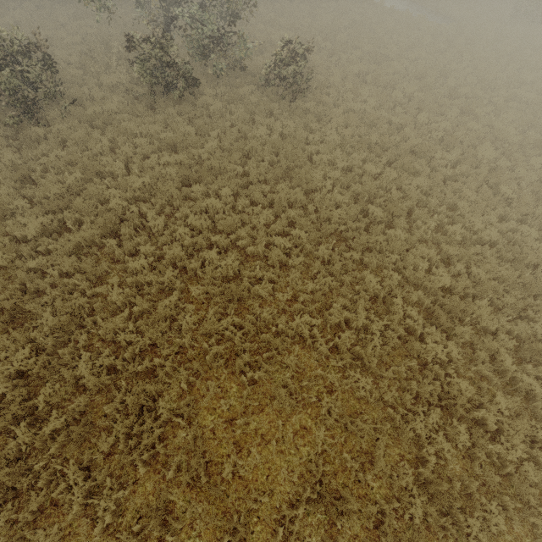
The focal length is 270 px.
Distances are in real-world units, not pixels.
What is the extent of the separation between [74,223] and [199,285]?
15.9 feet

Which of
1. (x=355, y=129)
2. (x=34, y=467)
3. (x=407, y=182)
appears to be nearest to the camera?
(x=34, y=467)

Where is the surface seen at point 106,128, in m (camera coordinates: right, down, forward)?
(-6.86, -5.94, 11.29)

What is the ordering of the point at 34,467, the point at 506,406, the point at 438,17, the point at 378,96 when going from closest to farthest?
1. the point at 34,467
2. the point at 506,406
3. the point at 378,96
4. the point at 438,17

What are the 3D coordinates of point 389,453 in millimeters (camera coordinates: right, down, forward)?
(2568, 3967, 5891)

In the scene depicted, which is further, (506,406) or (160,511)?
(506,406)

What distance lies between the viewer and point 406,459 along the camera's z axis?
5.85 meters

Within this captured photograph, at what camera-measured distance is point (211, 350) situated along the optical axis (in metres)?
6.89

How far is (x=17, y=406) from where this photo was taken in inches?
212

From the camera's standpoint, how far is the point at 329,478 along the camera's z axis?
5.59 metres

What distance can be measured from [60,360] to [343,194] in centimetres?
992

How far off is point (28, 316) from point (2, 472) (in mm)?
3316

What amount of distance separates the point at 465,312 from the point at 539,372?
7.07 feet

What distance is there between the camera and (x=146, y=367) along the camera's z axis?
6.46 m

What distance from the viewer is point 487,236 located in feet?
29.7

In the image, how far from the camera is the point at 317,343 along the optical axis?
6.77 meters

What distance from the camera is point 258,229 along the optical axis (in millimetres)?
9031

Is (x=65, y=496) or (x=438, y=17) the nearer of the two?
(x=65, y=496)

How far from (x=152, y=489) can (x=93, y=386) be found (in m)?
2.42

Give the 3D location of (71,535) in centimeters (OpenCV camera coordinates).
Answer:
(-362, 480, 491)

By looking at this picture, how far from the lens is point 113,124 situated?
11578 millimetres

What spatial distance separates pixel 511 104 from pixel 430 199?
34.1ft

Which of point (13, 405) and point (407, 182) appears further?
point (407, 182)
